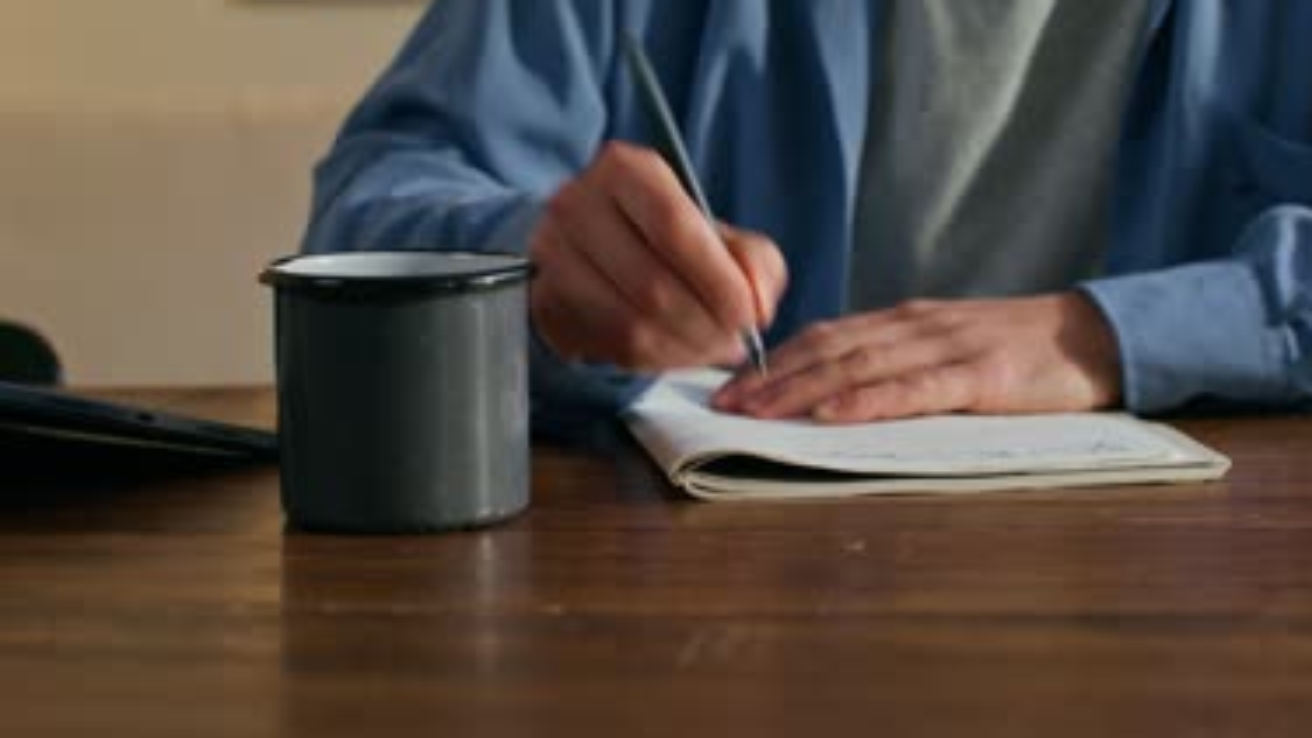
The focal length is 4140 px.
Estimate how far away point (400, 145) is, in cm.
195.0
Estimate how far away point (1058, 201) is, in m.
2.067
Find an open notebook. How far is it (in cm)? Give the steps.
Position in the image: (900, 449)
Endpoints: (635, 435), (1222, 463)
Span in the image = √((1222 - 635)² + (463 - 435)²) = 588 px
True span ≈ 22.5 cm
Distance from the camera = focal length × true span / span in the image = 4140 × 22.5 / 588 = 158.4 cm
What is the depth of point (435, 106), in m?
1.955
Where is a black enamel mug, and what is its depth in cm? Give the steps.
Position in the image: (400, 389)
Endpoints: (397, 253), (407, 529)
Span in the image = √((407 - 397)² + (529 - 253)²) = 276 px
True span ≈ 9.8 cm
Distance from the camera = focal length × true span / span in the image = 4140 × 9.8 / 276 = 147.0 cm
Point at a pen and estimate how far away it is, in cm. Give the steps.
Position in the image: (680, 162)
Endpoints: (628, 33), (764, 375)
Span in the image = √((764 - 628)² + (375 - 33)²) = 368 px
True span ≈ 14.5 cm
Distance from the camera = focal length × true span / span in the image = 4140 × 14.5 / 368 = 163.1 cm
